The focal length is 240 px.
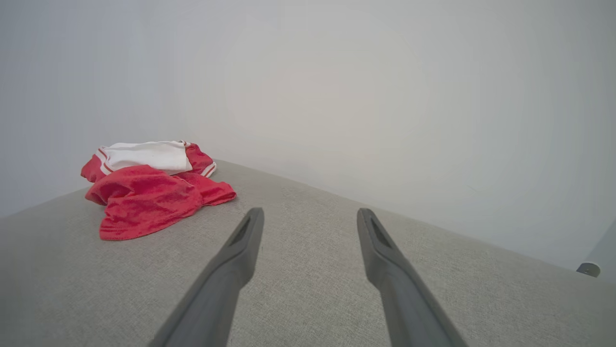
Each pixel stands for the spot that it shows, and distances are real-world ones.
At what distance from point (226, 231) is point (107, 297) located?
0.144 m

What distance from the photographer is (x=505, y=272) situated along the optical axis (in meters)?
0.303

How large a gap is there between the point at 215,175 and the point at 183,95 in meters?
0.477

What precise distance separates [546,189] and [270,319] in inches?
21.61

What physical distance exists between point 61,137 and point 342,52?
2.951 feet

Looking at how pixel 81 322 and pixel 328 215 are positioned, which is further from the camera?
pixel 328 215

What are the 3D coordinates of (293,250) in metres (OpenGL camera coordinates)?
(-0.017, -0.099, -0.306)

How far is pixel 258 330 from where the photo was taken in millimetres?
218

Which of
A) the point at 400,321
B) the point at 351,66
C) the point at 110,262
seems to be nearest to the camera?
the point at 400,321

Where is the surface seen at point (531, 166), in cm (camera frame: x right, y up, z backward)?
(42.5, 1.4, -43.9)

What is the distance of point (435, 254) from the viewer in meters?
0.323

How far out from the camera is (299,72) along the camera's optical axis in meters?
0.590

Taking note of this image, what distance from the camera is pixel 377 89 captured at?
1.703ft

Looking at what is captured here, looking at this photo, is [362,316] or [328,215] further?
[328,215]

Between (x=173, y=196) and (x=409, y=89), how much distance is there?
479mm

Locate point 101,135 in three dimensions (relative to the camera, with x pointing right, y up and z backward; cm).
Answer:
(-72.9, 13.6, -82.5)

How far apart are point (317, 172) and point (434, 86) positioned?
0.344m

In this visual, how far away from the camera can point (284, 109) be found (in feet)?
2.128

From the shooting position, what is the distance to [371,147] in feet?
1.878

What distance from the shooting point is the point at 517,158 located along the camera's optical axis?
1.459ft

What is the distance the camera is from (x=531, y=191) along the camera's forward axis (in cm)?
45.3

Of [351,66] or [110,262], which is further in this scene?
[351,66]

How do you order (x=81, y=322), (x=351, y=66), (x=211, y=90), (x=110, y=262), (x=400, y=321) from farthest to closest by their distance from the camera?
(x=211, y=90) → (x=351, y=66) → (x=110, y=262) → (x=81, y=322) → (x=400, y=321)
